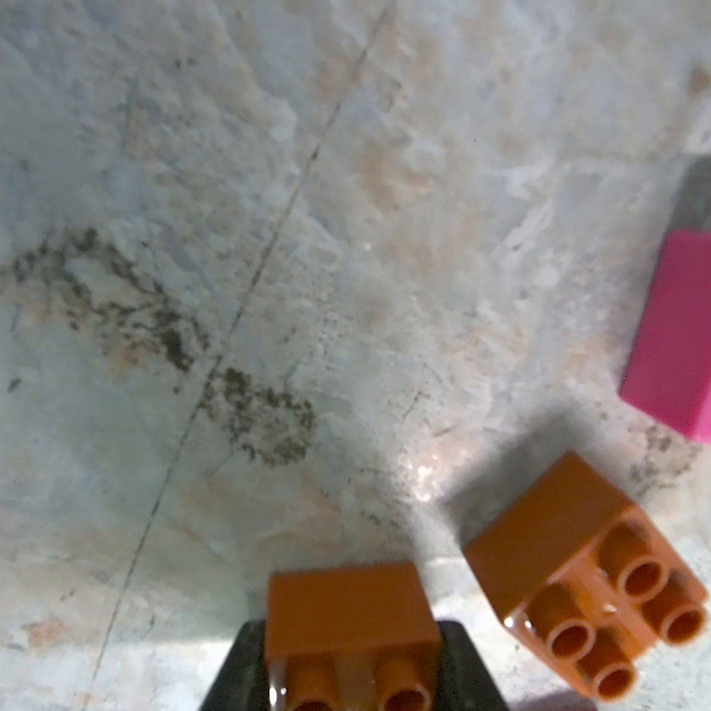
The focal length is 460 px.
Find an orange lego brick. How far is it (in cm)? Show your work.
Pixel: (592, 589)
Edges: (524, 644), (652, 524)
Span in the image = √((652 − 524)² + (644 − 524)²) = 175 px
True span ≈ 3.2 cm
Depth = focal length × true span ÷ span in the image = 460 × 3.2 ÷ 175 = 8.4 cm
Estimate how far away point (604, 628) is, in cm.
8.9
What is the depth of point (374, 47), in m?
0.07
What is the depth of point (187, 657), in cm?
10.2
